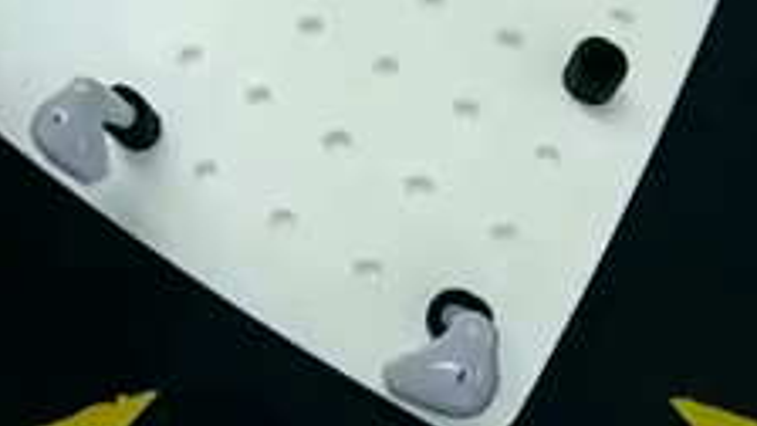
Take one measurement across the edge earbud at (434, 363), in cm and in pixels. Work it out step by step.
Real size: about 1.7 cm
Edges: (390, 363), (498, 363)
Size in pixels = 498 - 390 = 108 px
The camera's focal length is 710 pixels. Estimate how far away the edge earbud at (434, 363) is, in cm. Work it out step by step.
Distance from the camera = focal length * real size / size in pixels = 710 * 1.7 / 108 = 11.2 cm
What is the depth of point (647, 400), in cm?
14.2
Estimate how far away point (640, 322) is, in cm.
14.7
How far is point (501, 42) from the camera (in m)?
0.159
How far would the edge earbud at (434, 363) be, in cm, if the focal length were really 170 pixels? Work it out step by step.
Distance from the camera = focal length * real size / size in pixels = 170 * 1.7 / 108 = 2.7 cm
